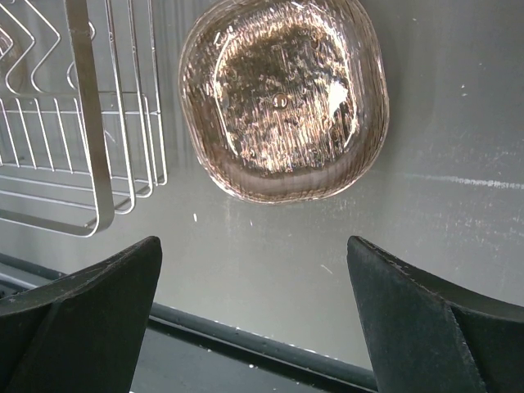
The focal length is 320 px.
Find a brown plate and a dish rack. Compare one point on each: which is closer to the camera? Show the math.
Brown plate: pixel (282, 82), depth ≈ 22.5 cm
Dish rack: pixel (55, 59), depth ≈ 33.8 cm
Depths: 22.5 < 33.8
Closer to the camera: brown plate
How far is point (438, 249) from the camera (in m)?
0.24
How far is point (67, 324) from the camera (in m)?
0.07
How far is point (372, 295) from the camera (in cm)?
11.8
